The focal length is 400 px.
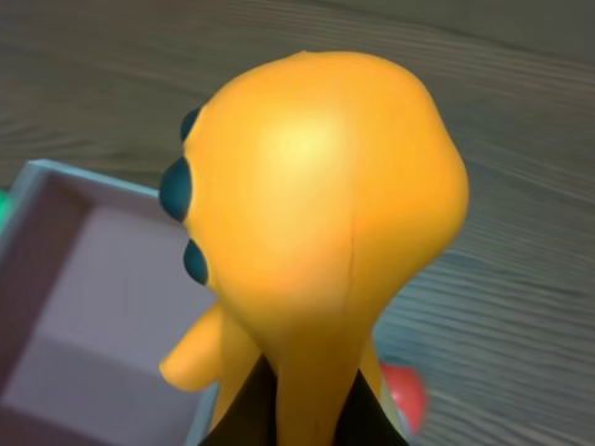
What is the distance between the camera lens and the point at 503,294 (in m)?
0.35

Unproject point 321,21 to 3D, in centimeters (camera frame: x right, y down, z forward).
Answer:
(2.8, -23.3, 46.2)

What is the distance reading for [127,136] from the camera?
42.3 cm

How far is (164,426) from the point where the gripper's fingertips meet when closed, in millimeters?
289

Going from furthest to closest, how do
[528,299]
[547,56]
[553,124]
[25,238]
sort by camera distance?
[547,56] → [553,124] → [528,299] → [25,238]

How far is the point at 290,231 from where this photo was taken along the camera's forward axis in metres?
0.07

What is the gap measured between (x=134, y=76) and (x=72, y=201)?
16.8 centimetres

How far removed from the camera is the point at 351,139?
0.07 m

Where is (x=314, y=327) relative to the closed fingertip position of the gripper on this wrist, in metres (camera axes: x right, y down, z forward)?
(0.002, -0.016, -0.024)

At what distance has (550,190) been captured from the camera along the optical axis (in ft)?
1.25

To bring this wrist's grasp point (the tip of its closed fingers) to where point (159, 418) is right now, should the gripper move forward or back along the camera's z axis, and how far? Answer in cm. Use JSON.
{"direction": "forward", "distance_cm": 23.6}

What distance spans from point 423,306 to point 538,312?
0.10m

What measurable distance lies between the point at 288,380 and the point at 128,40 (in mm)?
501

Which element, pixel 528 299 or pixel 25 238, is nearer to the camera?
pixel 25 238

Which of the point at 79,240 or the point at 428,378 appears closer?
the point at 428,378

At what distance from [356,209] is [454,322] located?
31.5cm

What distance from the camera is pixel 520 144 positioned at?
1.310 ft

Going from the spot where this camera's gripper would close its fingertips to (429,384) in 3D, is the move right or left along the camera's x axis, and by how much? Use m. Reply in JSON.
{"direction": "right", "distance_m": 0.109}

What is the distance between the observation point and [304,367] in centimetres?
7.2

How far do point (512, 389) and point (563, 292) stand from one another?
0.321ft

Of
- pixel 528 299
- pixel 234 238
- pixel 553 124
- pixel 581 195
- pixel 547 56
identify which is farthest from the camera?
pixel 547 56

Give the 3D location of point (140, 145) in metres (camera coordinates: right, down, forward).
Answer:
(-0.163, -0.081, 0.419)

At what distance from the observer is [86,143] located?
1.387 feet

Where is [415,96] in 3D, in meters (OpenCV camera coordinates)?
(0.025, -0.026, 0.083)

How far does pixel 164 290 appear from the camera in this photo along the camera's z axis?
0.37 metres
